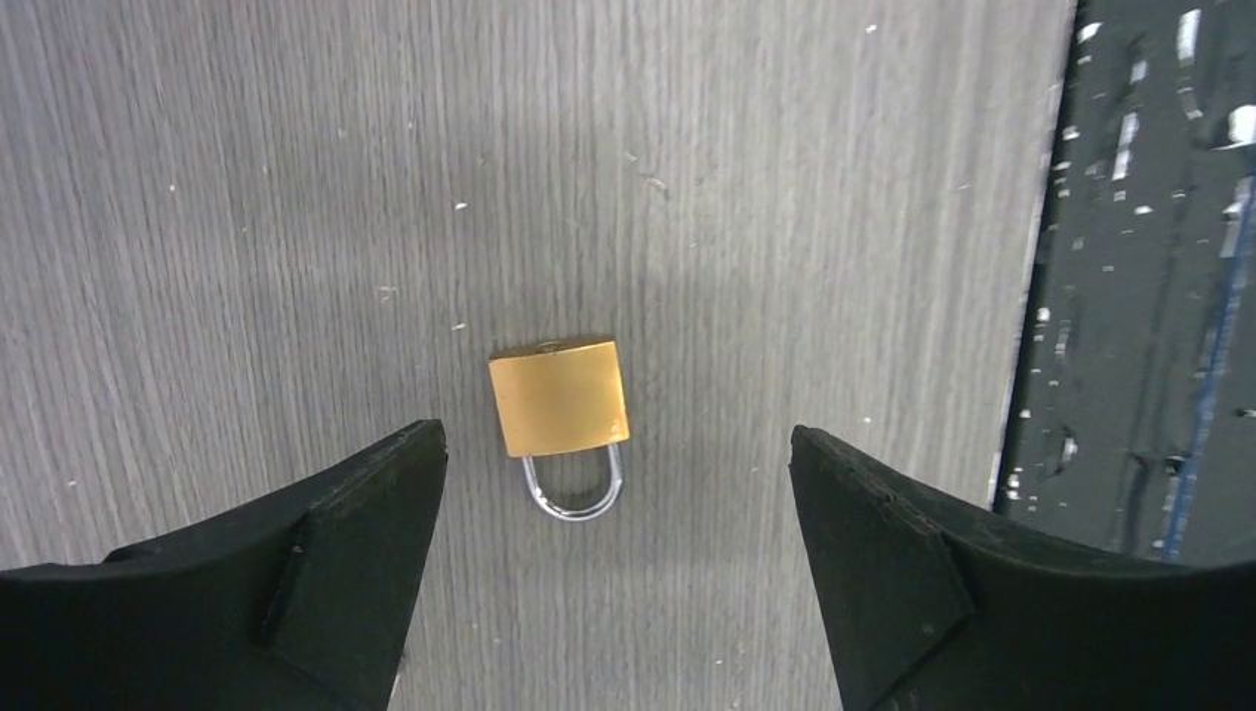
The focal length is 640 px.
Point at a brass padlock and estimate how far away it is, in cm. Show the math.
Pixel: (560, 399)
Edge pixels: (504, 441), (628, 422)
Span in the image = √((628 - 504)² + (441 - 422)²) = 125 px
True span ≈ 3.7 cm
Distance from the camera = focal length × true span / span in the image = 640 × 3.7 / 125 = 18.9 cm
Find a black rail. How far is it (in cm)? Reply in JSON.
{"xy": [1139, 295], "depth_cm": 19.9}
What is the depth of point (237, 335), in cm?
18.6
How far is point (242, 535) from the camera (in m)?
0.081
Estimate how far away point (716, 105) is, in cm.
17.9
